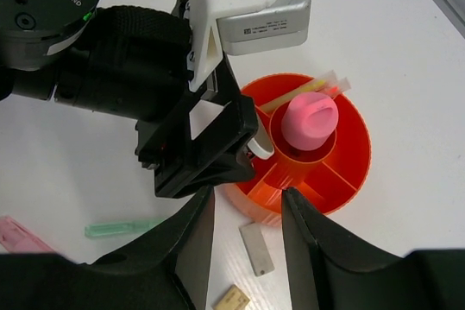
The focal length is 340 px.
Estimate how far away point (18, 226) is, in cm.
34.4
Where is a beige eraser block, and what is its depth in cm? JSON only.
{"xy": [235, 300], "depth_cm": 34.3}
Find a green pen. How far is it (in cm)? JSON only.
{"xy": [97, 230], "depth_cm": 35.5}
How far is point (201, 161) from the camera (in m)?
0.20
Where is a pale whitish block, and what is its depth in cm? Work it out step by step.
Location: (254, 242)
Endpoints: (247, 224), (265, 273)
Size in pixels = sqrt((265 - 247)^2 + (273 - 224)^2) = 52 px
Real size ≈ 5.4 cm
Distance = focal length * real size / size in pixels = 340 * 5.4 / 52 = 35.3 cm
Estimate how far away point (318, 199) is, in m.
0.37
